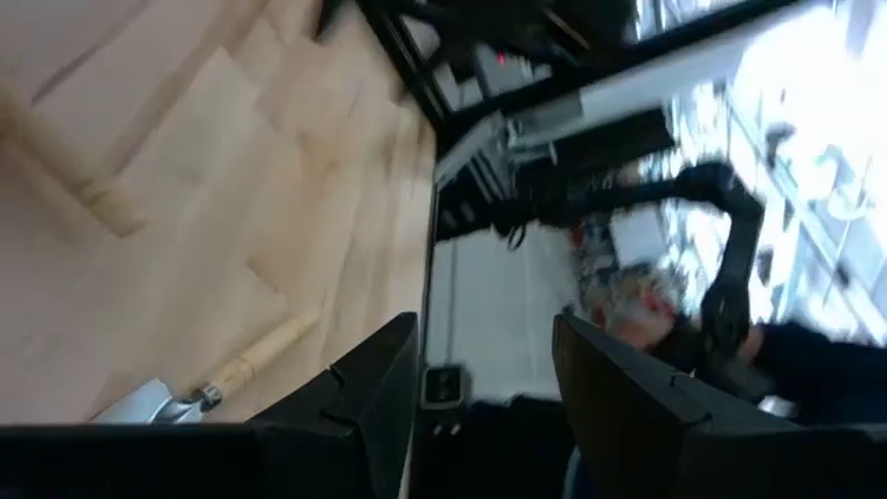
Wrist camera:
the trowel @ (x=148, y=406) horizontal offset from tool tip = Left 16.7cm.
wrist cam up-down from the gripper's centerline to the trowel @ (x=148, y=406) = Down 10.0cm.
approach-axis distance from fingertips to the trowel @ (x=148, y=406) = 9.5cm.
